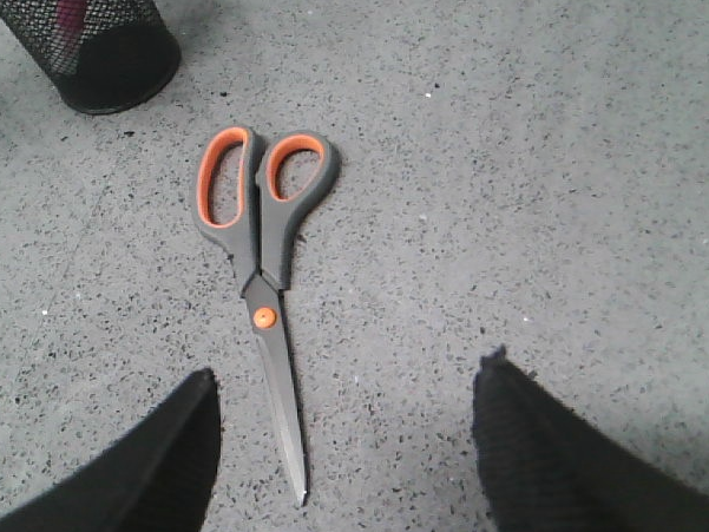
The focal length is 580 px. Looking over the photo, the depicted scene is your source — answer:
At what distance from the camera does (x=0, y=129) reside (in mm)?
370

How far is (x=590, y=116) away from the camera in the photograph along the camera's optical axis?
11.98 inches

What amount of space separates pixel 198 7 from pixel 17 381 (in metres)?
0.27

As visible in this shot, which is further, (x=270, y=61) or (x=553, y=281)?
(x=270, y=61)

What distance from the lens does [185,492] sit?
0.09 meters

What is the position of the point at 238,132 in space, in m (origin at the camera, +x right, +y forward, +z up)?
(-0.064, 0.320, 0.074)

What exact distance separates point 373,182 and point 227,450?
0.15m

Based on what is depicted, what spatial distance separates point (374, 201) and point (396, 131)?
0.05 m

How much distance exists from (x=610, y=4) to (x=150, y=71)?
0.28 meters

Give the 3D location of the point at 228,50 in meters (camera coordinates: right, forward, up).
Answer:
(-0.083, 0.377, 0.142)

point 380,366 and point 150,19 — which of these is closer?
point 380,366

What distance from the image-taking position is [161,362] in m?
0.27

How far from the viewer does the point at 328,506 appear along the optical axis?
0.23 metres

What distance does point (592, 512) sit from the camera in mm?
67

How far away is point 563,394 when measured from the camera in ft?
0.78

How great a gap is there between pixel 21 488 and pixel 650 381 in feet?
0.87

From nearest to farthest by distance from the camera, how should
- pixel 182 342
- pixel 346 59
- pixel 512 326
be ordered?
pixel 512 326, pixel 182 342, pixel 346 59

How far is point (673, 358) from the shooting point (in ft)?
0.78

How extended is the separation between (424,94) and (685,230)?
0.500 feet

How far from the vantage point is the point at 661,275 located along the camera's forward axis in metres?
0.26

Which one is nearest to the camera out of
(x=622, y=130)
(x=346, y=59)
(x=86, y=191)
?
(x=622, y=130)

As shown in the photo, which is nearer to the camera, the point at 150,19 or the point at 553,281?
the point at 553,281

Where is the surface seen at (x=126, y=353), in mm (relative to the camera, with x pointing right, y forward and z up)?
(-108, 276, -41)
